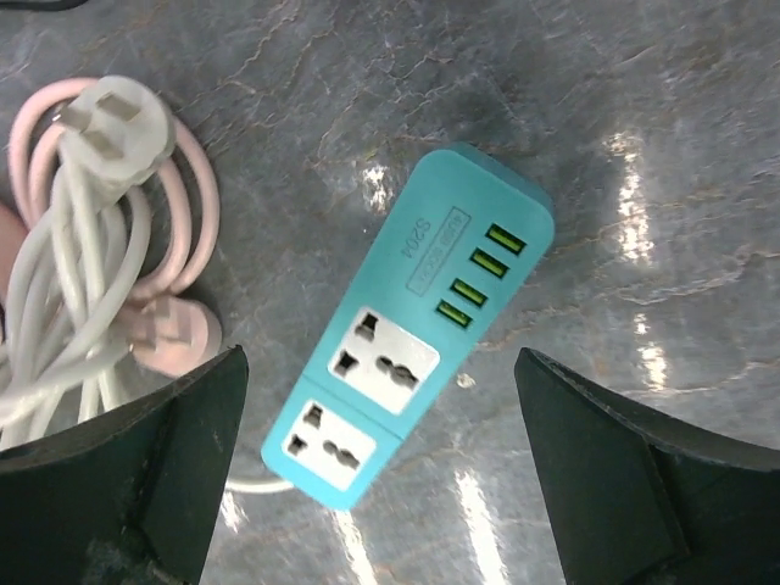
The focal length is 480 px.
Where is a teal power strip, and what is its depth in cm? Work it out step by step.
Location: (410, 330)
Edge pixels: (344, 296), (460, 363)
Size in pixels = sqrt((460 - 344)^2 + (363 - 296)^2) = 134 px
Actual size ≈ 4.8 cm
Depth = focal length * actual size / size in pixels = 480 * 4.8 / 134 = 17.2 cm
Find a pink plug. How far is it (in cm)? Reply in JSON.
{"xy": [171, 334], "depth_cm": 21.2}
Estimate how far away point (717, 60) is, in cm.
14.4
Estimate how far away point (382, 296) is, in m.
0.169
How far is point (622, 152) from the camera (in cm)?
15.9
